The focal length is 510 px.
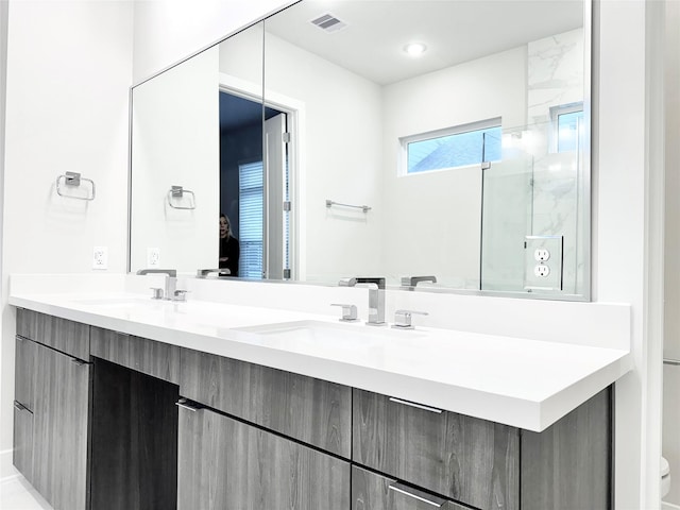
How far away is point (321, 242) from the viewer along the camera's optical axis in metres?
1.82

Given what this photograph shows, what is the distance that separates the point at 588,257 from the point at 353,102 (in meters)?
0.94

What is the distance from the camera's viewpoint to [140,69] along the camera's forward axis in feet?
9.02

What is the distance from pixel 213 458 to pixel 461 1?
1410 mm

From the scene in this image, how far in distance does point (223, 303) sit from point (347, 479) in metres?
1.33

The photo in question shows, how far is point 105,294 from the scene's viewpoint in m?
2.60

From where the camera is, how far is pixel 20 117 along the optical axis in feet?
7.83

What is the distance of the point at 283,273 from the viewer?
1944 millimetres

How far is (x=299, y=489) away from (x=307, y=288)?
0.87 meters

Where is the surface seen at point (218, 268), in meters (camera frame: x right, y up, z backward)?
(-0.54, -0.06, -2.26)

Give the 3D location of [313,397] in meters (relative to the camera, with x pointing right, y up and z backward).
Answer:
(-0.05, -0.29, -1.01)

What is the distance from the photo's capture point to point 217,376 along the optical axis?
1.24m

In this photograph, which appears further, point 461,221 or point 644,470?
point 461,221

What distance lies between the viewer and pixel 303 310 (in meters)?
1.83

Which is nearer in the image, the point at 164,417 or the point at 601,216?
the point at 601,216

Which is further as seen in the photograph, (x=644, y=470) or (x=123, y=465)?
(x=123, y=465)

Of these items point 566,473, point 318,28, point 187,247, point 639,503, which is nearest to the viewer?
point 566,473

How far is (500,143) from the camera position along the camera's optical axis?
1360 millimetres

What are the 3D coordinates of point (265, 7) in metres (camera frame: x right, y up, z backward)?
(-0.30, 1.00, -2.04)

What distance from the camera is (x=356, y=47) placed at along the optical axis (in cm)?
173

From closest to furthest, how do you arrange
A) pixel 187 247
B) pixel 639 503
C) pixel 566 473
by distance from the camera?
pixel 566 473 → pixel 639 503 → pixel 187 247

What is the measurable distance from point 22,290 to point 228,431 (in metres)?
1.71

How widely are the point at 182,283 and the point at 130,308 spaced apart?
41 cm
